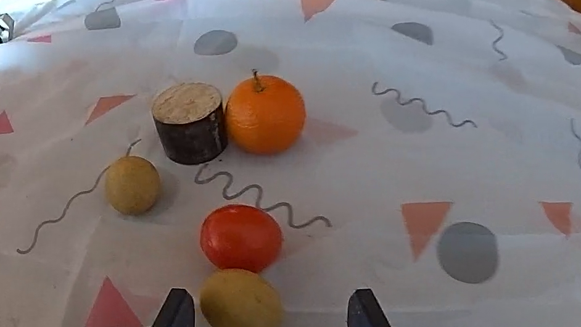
Of the yellow fruit @ x=242, y=314 and the small yellow-brown fruit @ x=132, y=185, how many sit further right in the photo than the small yellow-brown fruit @ x=132, y=185: one or none? one
Seen by the camera, which item is not farther left, the red tomato @ x=242, y=237 or the small yellow-brown fruit @ x=132, y=185? the red tomato
Which thirds line would the patterned cloth @ x=463, y=135 have to cross the centre of the frame to reach: left or right? left
